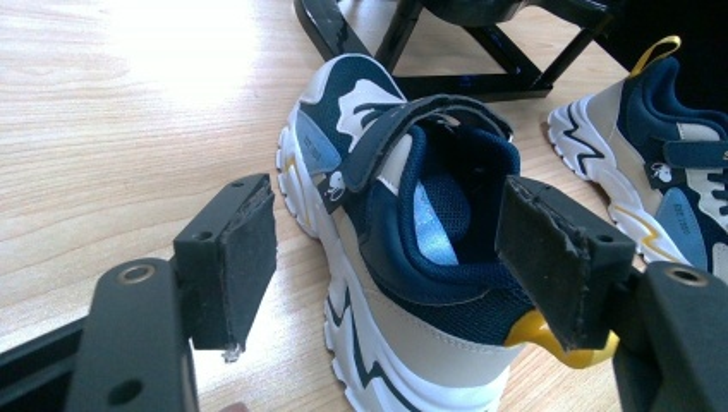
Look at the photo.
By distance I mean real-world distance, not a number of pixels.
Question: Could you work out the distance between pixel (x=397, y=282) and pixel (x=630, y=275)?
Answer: Approx. 7.3 centimetres.

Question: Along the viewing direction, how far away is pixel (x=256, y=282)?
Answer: Approx. 9.1 centimetres.

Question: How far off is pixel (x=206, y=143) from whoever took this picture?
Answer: Approx. 21.9 centimetres.

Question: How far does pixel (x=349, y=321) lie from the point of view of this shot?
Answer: Approx. 16.3 centimetres.

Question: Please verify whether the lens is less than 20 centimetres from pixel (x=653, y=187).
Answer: Nope.

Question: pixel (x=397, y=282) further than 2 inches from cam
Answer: Yep.

